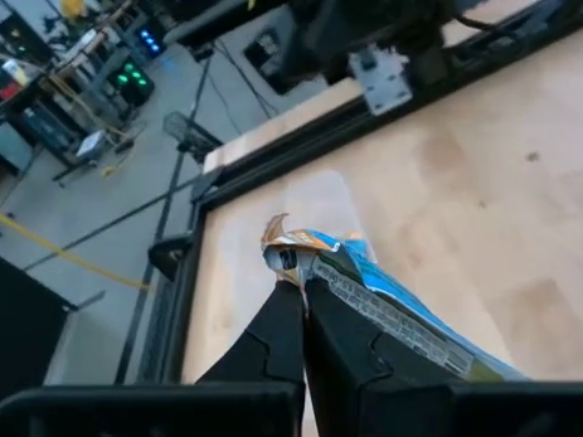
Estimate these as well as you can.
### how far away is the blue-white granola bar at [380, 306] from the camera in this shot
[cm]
Roughly 12.1cm.

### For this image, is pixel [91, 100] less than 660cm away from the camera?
Yes.

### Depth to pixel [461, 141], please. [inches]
Roughly 17.7in.

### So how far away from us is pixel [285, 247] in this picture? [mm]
Roughly 110mm.

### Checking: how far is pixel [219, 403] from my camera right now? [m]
Roughly 0.035m.

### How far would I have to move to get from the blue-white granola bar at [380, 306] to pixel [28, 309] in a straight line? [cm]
Roughly 245.6cm.

